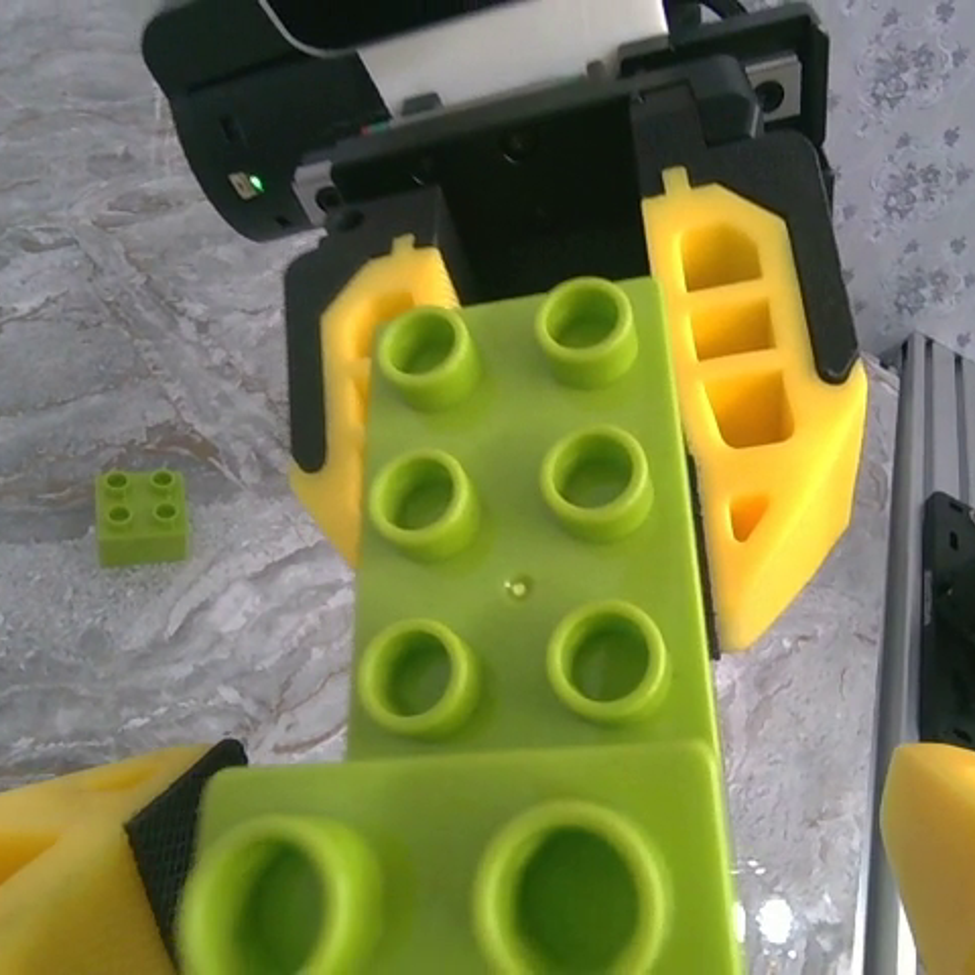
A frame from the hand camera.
Query: If you slide a sheet of paper up over the printed photo from its bottom edge, which of the lime-green brick near (x=531, y=620) or the green toy block near (x=549, y=858) gets hidden first?
[1] the lime-green brick
[2] the green toy block
Result: [2]
Query: In standard image coordinates, where y grows downward, which of the green toy block near (x=549, y=858) or the lime-green brick near (x=531, y=620) has the larger y value?
[1] the green toy block
[2] the lime-green brick
Result: [1]
